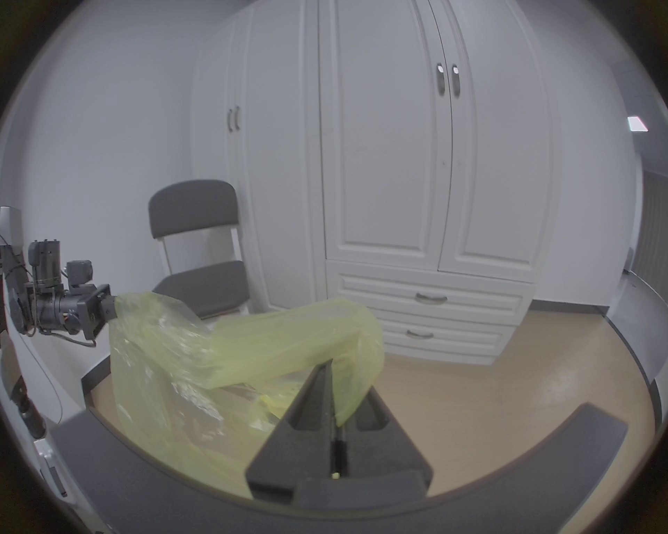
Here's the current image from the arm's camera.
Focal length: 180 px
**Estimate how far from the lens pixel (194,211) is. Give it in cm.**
about 60.0 cm

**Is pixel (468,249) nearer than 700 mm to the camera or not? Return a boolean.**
true

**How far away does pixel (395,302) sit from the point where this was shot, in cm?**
about 64.5 cm

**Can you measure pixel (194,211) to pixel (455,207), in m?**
about 0.936 m

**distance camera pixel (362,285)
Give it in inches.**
about 26.4 in

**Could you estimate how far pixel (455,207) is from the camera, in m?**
about 0.457 m

